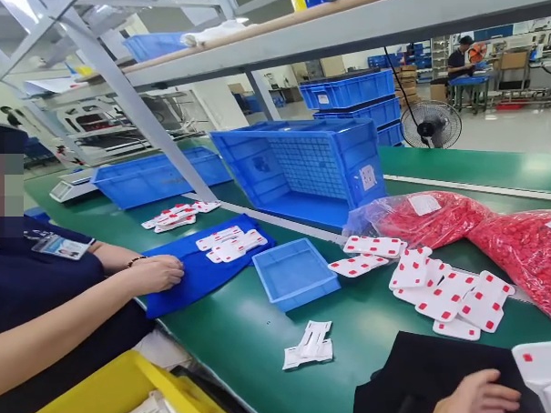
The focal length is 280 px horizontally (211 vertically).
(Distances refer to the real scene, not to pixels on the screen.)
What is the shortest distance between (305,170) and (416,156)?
78.0cm

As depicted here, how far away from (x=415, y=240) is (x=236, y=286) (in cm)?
44.6

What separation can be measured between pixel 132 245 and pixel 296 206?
1.743 ft

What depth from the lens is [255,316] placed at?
23.86 inches

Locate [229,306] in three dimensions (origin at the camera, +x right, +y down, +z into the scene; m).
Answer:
(-0.091, 0.287, 0.667)

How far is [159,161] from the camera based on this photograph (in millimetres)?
1607

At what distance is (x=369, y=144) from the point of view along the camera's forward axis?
26.56 inches

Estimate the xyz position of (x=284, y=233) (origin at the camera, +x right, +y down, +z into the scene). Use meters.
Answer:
(0.033, 0.107, 0.882)

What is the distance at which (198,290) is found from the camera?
747 mm

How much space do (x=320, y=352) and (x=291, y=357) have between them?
0.05 metres

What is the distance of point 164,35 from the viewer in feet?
2.72

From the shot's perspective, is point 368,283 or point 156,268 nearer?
point 368,283

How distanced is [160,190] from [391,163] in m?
1.09

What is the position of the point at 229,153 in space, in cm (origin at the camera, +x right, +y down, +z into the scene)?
(-12.1, -21.2, 98.2)

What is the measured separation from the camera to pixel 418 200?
0.61m

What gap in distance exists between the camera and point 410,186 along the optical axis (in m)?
1.03

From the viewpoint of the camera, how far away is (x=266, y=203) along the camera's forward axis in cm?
108.3

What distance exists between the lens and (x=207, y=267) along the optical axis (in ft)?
2.67

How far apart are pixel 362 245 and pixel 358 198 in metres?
0.15
